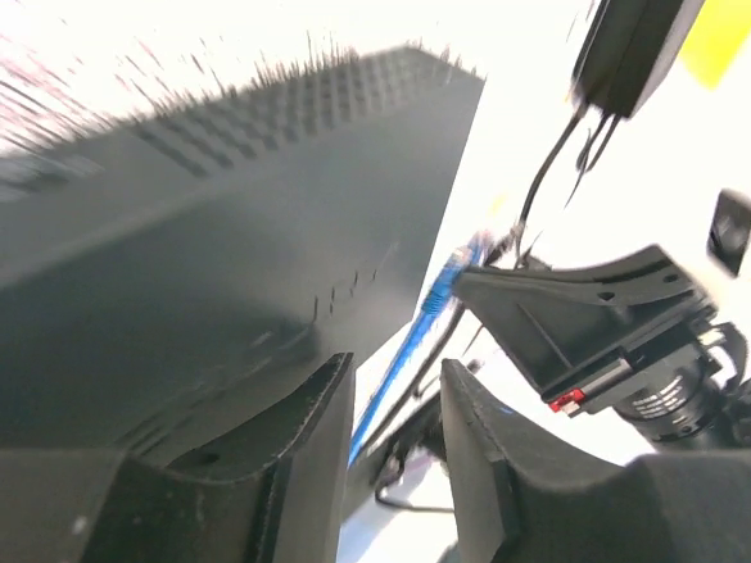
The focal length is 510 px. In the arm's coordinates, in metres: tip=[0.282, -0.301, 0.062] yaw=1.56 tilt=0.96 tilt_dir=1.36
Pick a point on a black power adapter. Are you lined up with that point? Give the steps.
Black power adapter: pixel (637, 32)
Spot straight below the gripper: (360, 344)
Offset right in the image ~ 0.219 m
Offset up in the image ~ -0.008 m (measured in the arm's xy plane; from this camera angle, the point appears above the landing spot)
Image right, in the arm's axes = (cos(yaw), sin(yaw)) = (cos(1.56), sin(1.56)) = (0.011, 1.000)
Image up, in the arm's axes = (-sin(yaw), cos(yaw)) = (-1.000, 0.011)
Move = offset right * image right + offset up * image up = 0.219 * (0.011, 1.000) + (-0.008) * (-1.000, 0.011) = (0.010, 0.219) m
Goal = tip + move = (0.282, -0.301) + (0.010, 0.219) = (0.292, -0.082) m
Length of the move = sqrt(0.010**2 + 0.219**2) = 0.219 m
Lined up (within 0.02 m)? 0.219 >= 0.02, so no
